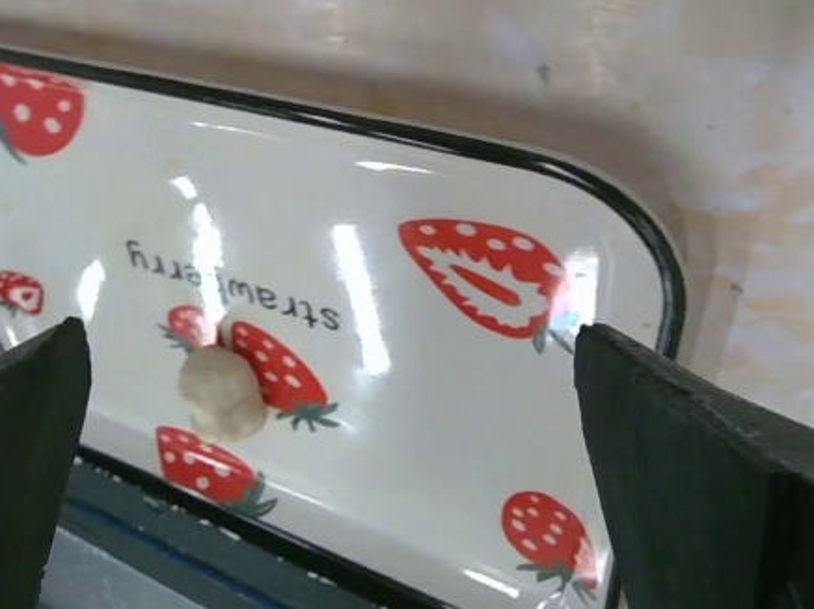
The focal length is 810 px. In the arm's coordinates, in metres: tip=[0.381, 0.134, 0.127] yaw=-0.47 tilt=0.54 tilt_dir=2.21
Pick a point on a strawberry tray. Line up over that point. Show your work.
Strawberry tray: pixel (388, 254)
Going straight down, the gripper lands at: (520, 98)
Error right in the image: about -0.039 m
Error up in the image: about -0.073 m
Image right, in the arm's axes = (cos(yaw), sin(yaw)) = (cos(-0.47), sin(-0.47)) = (0.892, -0.453)
Image up, in the arm's axes = (-sin(yaw), cos(yaw)) = (0.453, 0.892)
Move = error right * image right + error up * image up = -0.039 * (0.892, -0.453) + (-0.073) * (0.453, 0.892) = (-0.068, -0.047) m
Goal = tip + move = (0.381, 0.134) + (-0.068, -0.047) = (0.313, 0.087) m
Distance to move = sqrt((-0.068)^2 + (-0.047)^2) = 0.083 m
Lined up to begin with (within 0.02 m)? 0.083 >= 0.02, so no
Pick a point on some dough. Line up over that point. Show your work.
Dough: pixel (217, 384)
Going straight down, the gripper lands at: (520, 98)
Error right in the image: about -0.110 m
Error up in the image: about -0.158 m
Image right, in the arm's axes = (cos(yaw), sin(yaw)) = (cos(-0.47), sin(-0.47)) = (0.892, -0.453)
Image up, in the arm's axes = (-sin(yaw), cos(yaw)) = (0.453, 0.892)
Move = error right * image right + error up * image up = -0.110 * (0.892, -0.453) + (-0.158) * (0.453, 0.892) = (-0.170, -0.091) m
Goal = tip + move = (0.381, 0.134) + (-0.170, -0.091) = (0.211, 0.043) m
Distance to move = sqrt((-0.170)^2 + (-0.091)^2) = 0.193 m
Lined up to begin with (within 0.02 m)? 0.193 >= 0.02, so no
